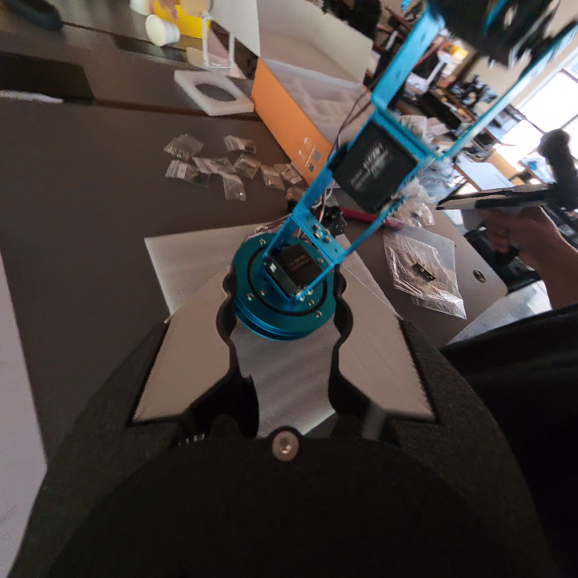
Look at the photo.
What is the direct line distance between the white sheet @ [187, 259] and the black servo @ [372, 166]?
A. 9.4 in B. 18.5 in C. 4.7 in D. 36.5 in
A. 9.4 in
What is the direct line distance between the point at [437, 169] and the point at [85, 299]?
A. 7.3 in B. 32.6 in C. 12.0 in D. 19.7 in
B. 32.6 in
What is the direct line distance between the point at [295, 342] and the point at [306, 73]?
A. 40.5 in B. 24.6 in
B. 24.6 in
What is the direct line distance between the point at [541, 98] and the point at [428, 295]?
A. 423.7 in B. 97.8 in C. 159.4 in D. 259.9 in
D. 259.9 in
